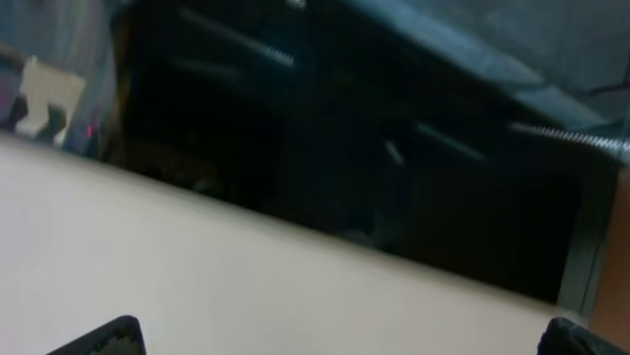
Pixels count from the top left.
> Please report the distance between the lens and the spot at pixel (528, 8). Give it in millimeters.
1359 mm, roughly.
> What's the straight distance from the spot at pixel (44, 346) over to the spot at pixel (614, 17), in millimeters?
Estimated: 1703 mm.
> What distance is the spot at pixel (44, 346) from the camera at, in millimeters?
Maybe 558 mm.
